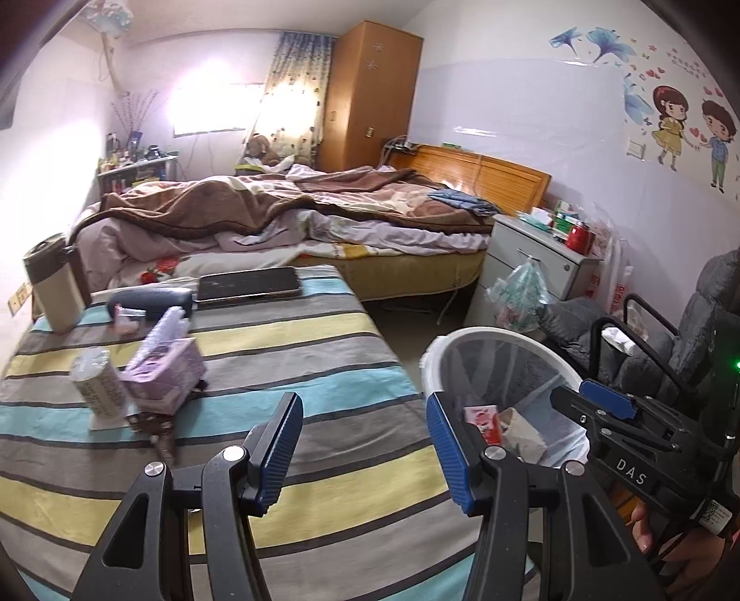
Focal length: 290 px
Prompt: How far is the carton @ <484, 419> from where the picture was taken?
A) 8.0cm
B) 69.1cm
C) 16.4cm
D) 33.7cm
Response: D

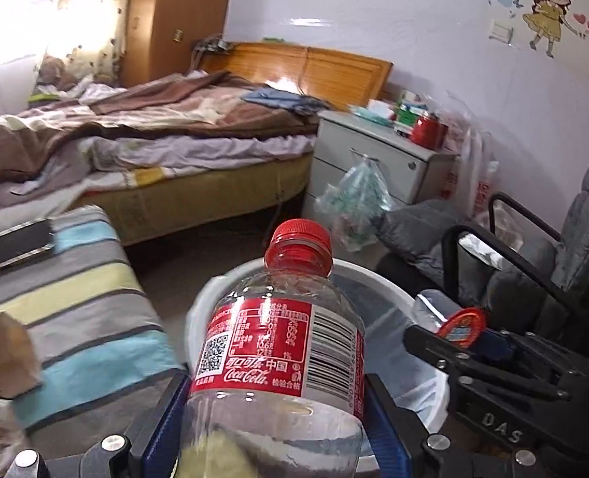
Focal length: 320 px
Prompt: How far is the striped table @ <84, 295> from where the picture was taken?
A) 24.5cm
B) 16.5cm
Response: A

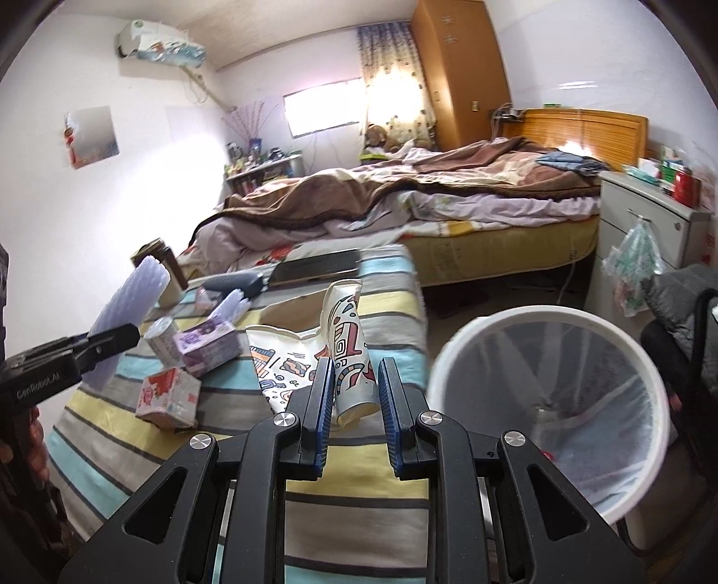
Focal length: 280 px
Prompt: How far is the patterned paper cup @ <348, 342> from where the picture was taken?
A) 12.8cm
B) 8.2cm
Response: A

